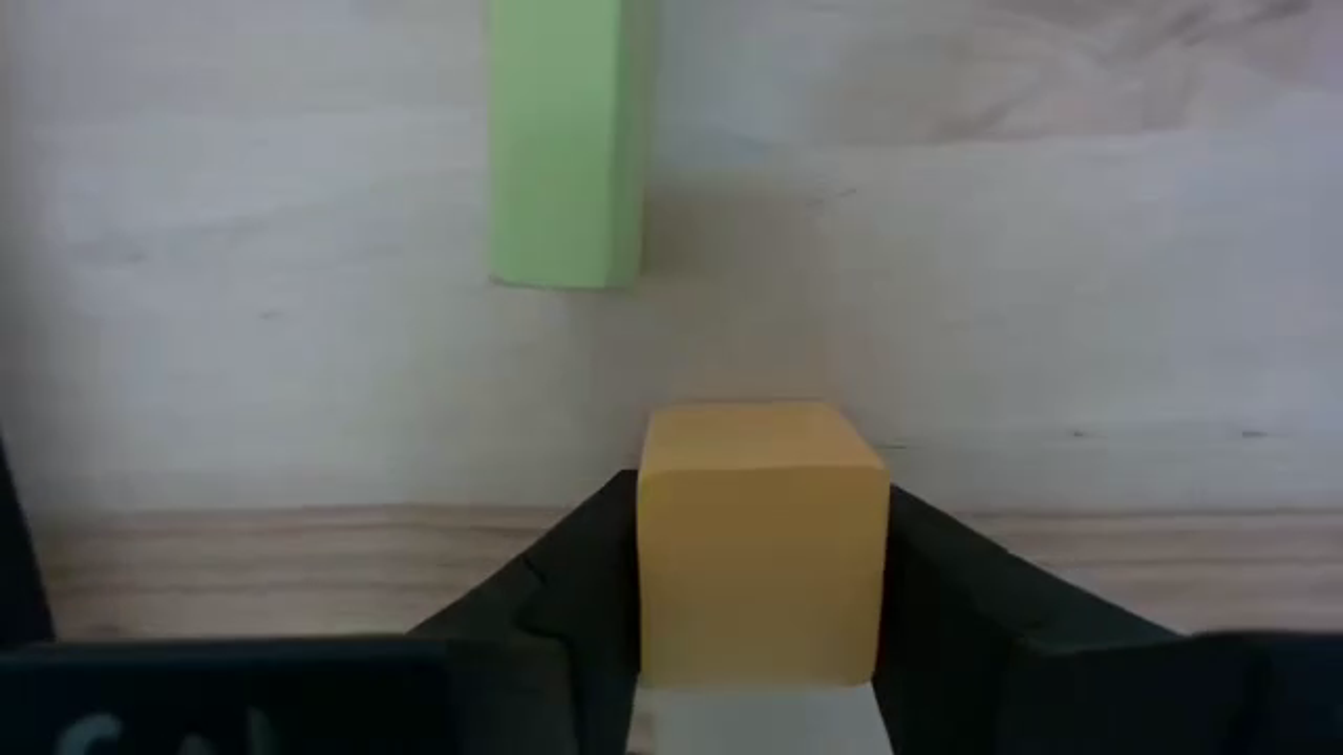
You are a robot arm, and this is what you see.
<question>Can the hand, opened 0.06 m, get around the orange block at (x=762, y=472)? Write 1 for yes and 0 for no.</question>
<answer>1</answer>
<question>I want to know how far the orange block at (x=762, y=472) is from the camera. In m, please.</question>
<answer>Around 0.078 m.</answer>
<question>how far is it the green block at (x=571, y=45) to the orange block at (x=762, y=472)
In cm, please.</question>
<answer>About 5.0 cm apart.</answer>
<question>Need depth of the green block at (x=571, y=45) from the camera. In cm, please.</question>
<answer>The depth is 6.8 cm.</answer>
